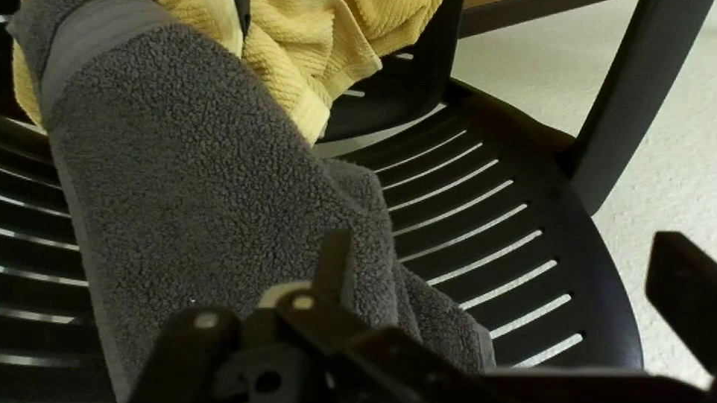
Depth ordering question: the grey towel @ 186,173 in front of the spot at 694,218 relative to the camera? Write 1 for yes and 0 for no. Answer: 1
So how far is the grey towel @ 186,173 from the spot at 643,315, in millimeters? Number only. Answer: 409
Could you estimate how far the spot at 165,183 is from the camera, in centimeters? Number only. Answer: 33.5
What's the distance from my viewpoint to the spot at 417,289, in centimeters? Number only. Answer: 35.0
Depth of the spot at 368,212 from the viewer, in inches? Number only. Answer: 12.5
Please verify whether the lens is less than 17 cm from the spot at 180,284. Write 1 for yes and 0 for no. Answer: 0
